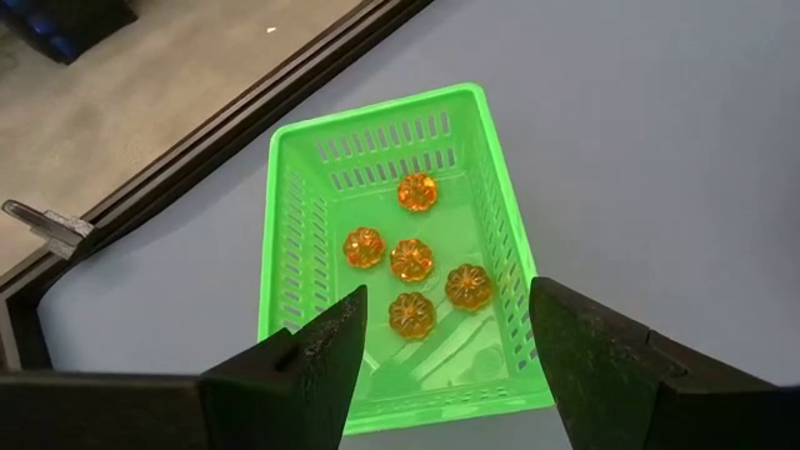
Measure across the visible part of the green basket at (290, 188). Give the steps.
True size: about 11.5 cm
Edge pixels: (262, 279), (528, 242)
Size in the image = sqrt((528 - 262)^2 + (279 - 242)^2) = 269 px
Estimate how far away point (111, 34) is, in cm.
192.7
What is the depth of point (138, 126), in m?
1.571
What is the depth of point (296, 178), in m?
0.224
